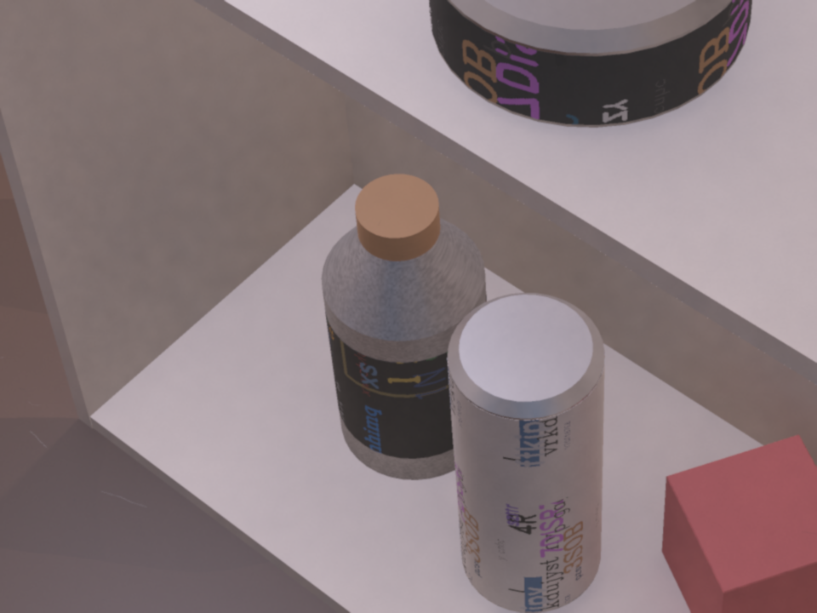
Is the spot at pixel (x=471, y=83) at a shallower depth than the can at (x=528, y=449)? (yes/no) yes
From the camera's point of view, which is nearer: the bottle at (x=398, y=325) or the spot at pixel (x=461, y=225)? In this photo, of the bottle at (x=398, y=325) and the spot at pixel (x=461, y=225), the one closer to the camera is the bottle at (x=398, y=325).
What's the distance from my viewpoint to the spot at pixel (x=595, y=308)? The spot at pixel (x=595, y=308) has a depth from the camera of 36.2 in.
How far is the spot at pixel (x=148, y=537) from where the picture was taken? The spot at pixel (x=148, y=537) lies at roughly 35.3 in from the camera.
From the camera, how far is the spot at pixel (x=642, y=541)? In this image, the depth of the spot at pixel (x=642, y=541) is roughly 34.4 in.
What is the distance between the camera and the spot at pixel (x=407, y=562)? Relative to the camera, the spot at pixel (x=407, y=562) sits at a depth of 34.4 in.
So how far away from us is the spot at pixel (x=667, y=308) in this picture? The z-distance from the camera to the spot at pixel (x=667, y=308) is 34.7 in.
